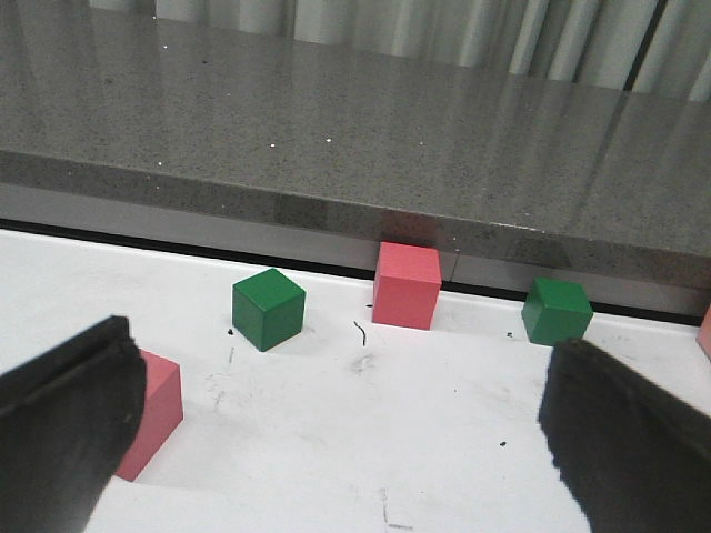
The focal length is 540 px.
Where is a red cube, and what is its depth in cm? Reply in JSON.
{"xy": [408, 274], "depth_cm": 51.4}
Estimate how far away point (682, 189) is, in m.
0.697
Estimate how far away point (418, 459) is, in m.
0.418
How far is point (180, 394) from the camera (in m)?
0.404
